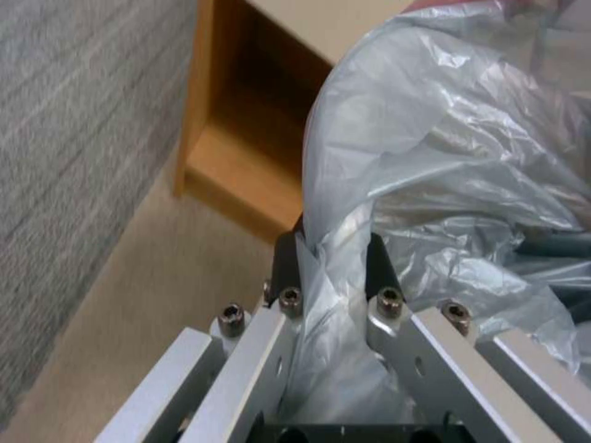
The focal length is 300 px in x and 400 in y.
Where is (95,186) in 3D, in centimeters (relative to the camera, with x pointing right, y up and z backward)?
(-28.5, 3.6, -42.5)

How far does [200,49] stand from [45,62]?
33.6 cm

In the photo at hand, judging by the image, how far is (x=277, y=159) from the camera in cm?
50.0

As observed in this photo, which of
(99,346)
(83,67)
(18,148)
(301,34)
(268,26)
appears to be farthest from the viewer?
(268,26)

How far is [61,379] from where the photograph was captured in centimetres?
32.0

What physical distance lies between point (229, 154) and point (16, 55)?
1.123 ft

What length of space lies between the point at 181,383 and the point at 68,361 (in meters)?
0.355

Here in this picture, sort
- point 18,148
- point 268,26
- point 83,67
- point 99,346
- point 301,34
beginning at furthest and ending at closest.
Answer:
point 268,26, point 83,67, point 18,148, point 99,346, point 301,34

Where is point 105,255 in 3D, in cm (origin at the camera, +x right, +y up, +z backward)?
(-25.1, -3.5, -39.4)

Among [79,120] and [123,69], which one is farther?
[123,69]

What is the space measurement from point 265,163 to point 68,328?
30.5cm

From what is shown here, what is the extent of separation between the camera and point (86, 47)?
1.688ft

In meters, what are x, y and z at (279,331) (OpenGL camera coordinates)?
(-0.004, -0.022, -0.080)

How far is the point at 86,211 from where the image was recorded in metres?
0.406

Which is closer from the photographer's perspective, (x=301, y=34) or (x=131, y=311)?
(x=301, y=34)

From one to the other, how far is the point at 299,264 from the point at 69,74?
0.552 m

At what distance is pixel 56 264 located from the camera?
36.6 cm

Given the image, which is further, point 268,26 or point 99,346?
point 268,26

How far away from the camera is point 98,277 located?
0.379 m

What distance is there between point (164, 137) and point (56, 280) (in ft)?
0.754

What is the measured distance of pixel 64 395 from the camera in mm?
315

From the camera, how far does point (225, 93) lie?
507mm

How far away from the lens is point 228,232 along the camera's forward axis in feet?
1.566
